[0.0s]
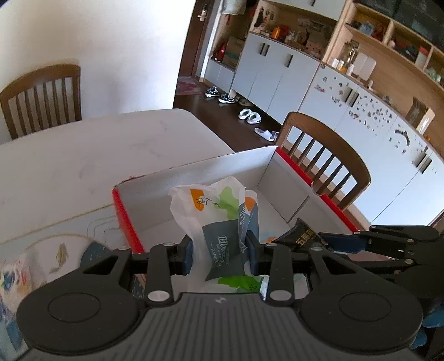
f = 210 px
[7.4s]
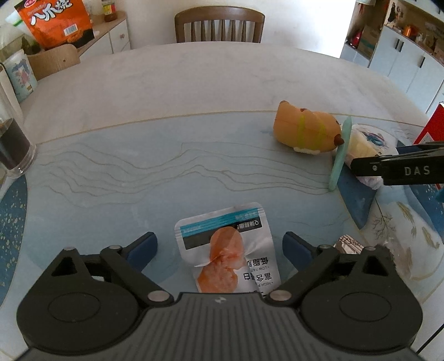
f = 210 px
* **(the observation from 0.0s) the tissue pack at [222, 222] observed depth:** 14.0 centimetres
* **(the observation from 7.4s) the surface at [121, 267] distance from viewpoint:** 7.5 centimetres
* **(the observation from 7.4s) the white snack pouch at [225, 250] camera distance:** 13.9 centimetres
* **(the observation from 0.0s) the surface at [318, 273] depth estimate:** 7.0 centimetres
